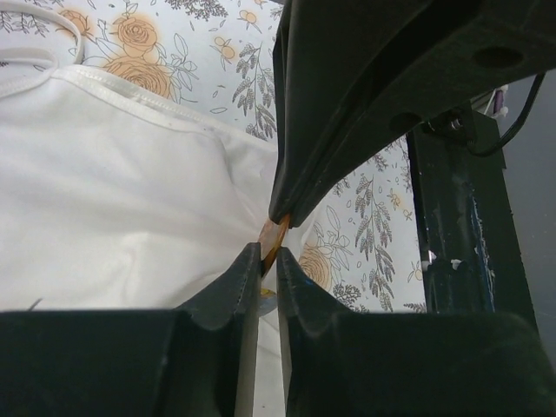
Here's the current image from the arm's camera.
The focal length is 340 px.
distance from the brooch located at (274,239) to the spot at (478,265) is roughly 10 inches
The brooch located at (274,239) lies at roughly 6 inches from the camera.
Between the spot at (432,109) and the spot at (437,194), the one lying at greater depth is the spot at (437,194).
